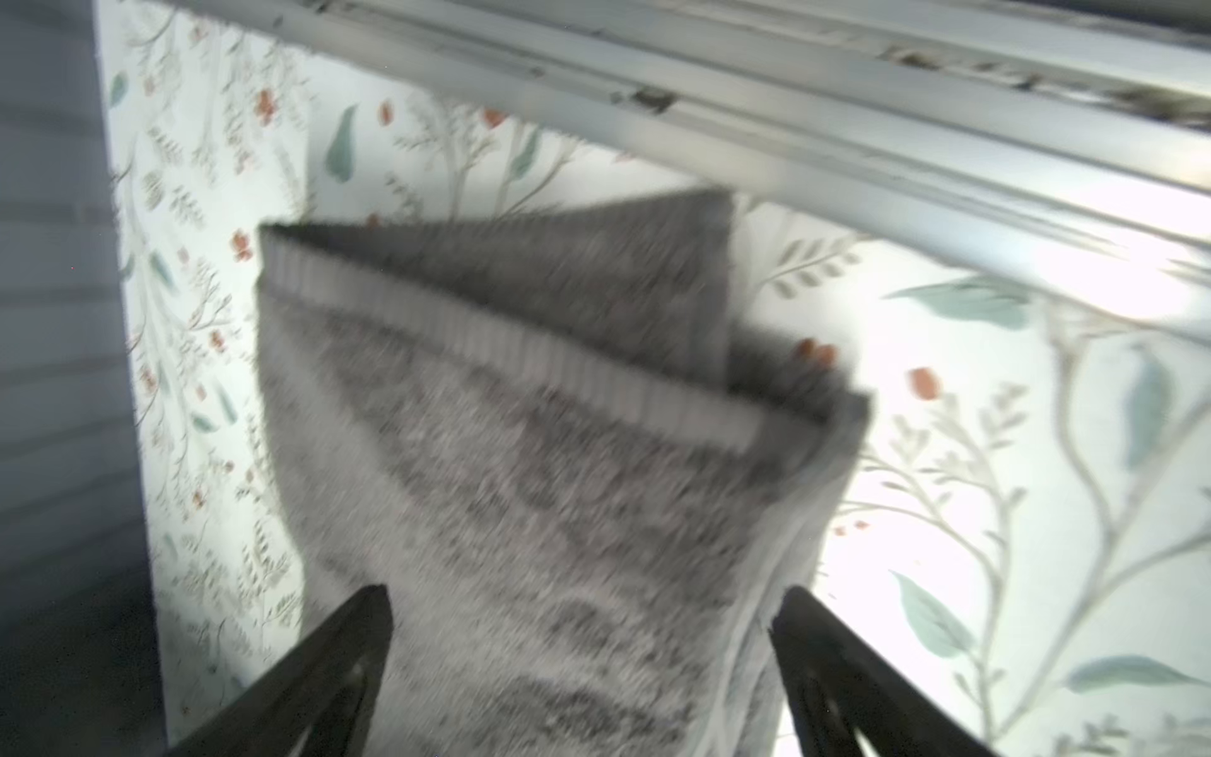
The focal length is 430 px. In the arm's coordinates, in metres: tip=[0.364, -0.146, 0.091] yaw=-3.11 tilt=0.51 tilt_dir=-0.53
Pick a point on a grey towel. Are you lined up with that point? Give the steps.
Grey towel: at (523, 461)
Going straight down, the gripper lands at: (643, 504)
Offset right in the image ≈ -0.043 m
Offset up in the image ≈ 0.008 m
Image right, in the arm's axes = (cos(yaw), sin(yaw)) = (cos(-3.11), sin(-3.11)) = (-1.000, -0.032)
Image up, in the arm's axes = (-sin(yaw), cos(yaw)) = (0.032, -1.000)
Move = offset right × image right + offset up × image up = -0.043 × (-1.000, -0.032) + 0.008 × (0.032, -1.000) = (0.043, -0.007) m
Target = tip + move = (0.364, -0.146) + (0.043, -0.007) = (0.407, -0.153) m
Distance to move = √(0.043² + (-0.007)²) = 0.044 m
Lined up (within 0.02 m)? 0.044 ≥ 0.02, so no
